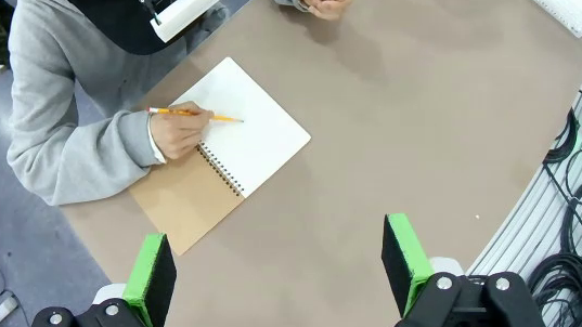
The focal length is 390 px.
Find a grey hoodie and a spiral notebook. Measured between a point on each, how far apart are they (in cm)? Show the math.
Grey hoodie: pixel (68, 162), depth ≈ 59.4 cm
Spiral notebook: pixel (186, 195), depth ≈ 61.4 cm
Offset in the image plane ≈ 20.1 cm
Depth offset = 61.4 - 59.4 = 2.0 cm
Total distance = √(offset in the image plane² + depth offset²) = √(20.1² + 2.0²) = 20.2 cm
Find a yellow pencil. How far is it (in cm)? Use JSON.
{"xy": [165, 112], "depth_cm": 58.4}
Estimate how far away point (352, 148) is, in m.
0.59
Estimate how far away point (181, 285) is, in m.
0.57
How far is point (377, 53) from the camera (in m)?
0.64
